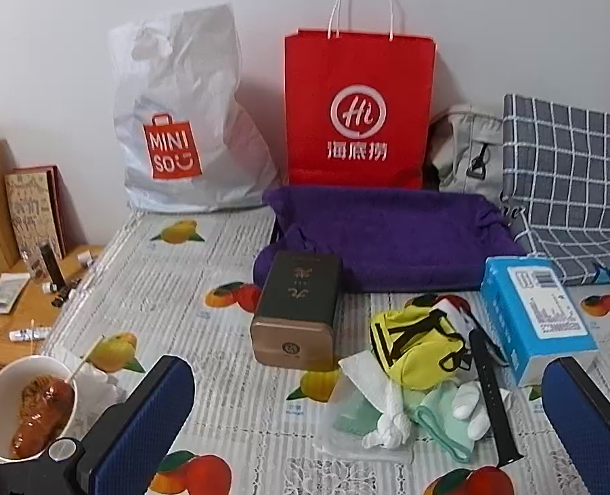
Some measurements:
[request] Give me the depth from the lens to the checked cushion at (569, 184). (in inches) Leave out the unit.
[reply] 22.6
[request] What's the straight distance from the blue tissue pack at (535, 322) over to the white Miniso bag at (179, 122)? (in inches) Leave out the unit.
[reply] 20.2
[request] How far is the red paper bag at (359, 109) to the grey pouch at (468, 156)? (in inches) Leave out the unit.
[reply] 8.0
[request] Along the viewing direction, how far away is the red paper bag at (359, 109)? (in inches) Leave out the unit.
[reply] 24.1
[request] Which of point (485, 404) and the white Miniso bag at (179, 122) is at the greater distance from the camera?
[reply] white Miniso bag at (179, 122)
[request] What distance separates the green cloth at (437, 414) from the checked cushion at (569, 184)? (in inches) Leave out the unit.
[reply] 18.6
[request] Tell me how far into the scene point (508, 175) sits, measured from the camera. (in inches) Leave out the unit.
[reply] 22.5
